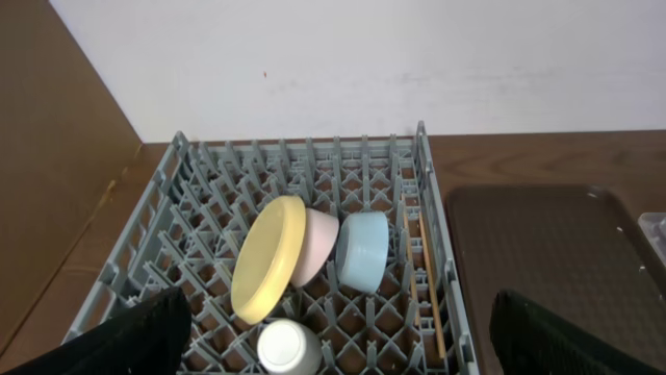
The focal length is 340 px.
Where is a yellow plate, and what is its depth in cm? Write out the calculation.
Position in the image: (274, 241)
Opposite edges: (244, 321), (291, 197)
Size in the image = √((291 - 244)² + (321 - 197)²) = 133 px
Physical size ≈ 16.7 cm
Distance = focal length · physical size / size in the image = 340 · 16.7 / 133 = 42.7 cm
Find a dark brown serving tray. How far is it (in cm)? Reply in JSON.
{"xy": [548, 241], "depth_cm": 55.5}
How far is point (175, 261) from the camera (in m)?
0.572
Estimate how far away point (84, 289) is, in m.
0.571
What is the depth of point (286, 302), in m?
0.490
